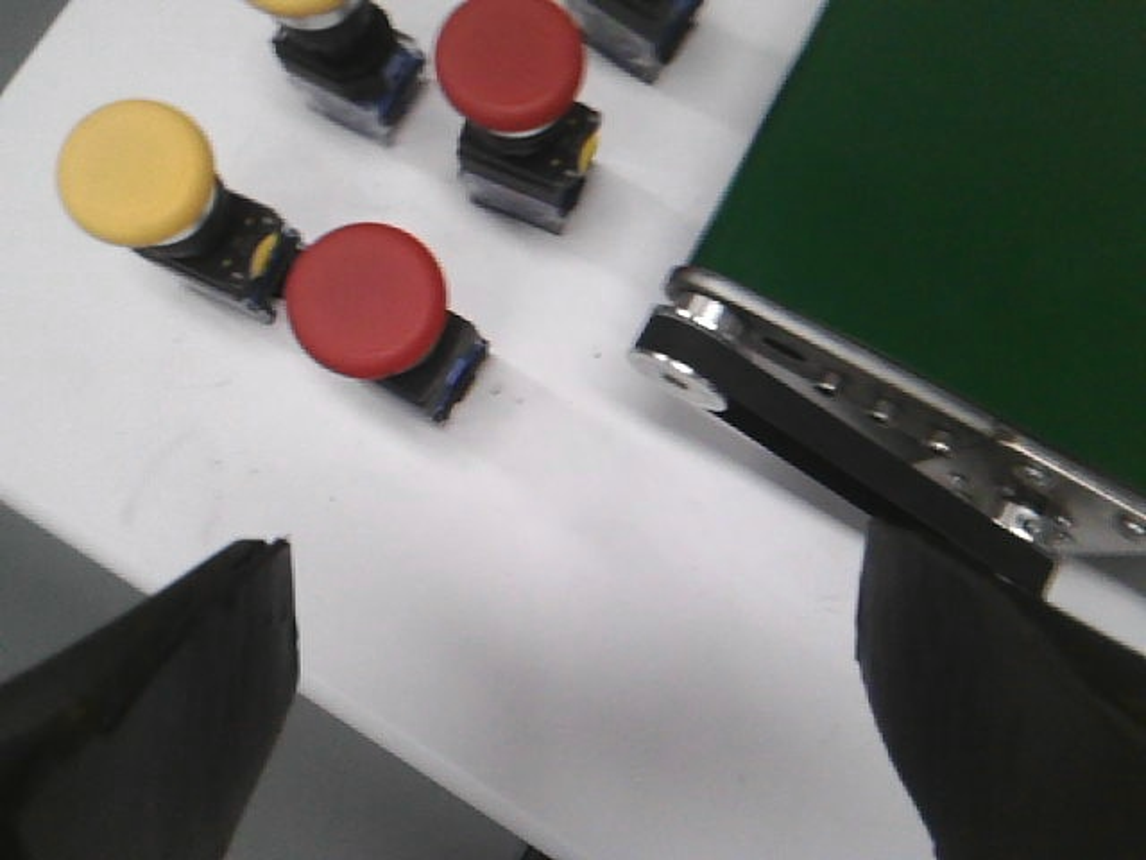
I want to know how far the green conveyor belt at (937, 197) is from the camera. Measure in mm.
216mm
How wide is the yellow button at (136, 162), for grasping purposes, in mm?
37mm
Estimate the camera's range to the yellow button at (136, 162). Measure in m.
0.214m
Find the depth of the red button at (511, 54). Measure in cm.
21.9cm
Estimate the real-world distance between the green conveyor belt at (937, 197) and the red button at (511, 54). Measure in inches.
4.3in
